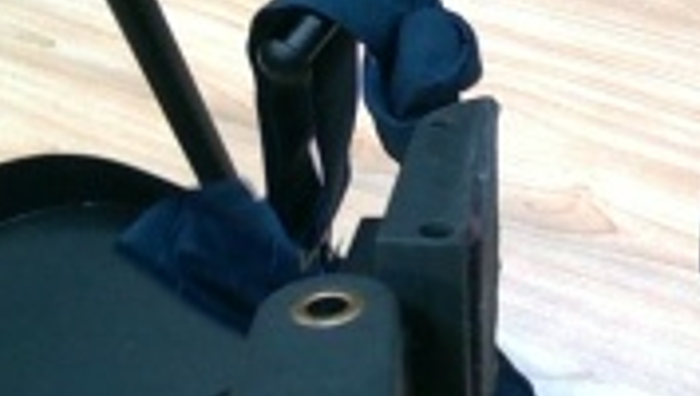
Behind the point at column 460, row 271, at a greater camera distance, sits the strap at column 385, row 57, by 6 centimetres.
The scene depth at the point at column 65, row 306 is 36 centimetres.
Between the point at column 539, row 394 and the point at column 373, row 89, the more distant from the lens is the point at column 539, row 394.
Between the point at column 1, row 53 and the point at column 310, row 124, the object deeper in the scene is the point at column 1, row 53.
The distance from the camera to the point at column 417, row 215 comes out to 8 centimetres.
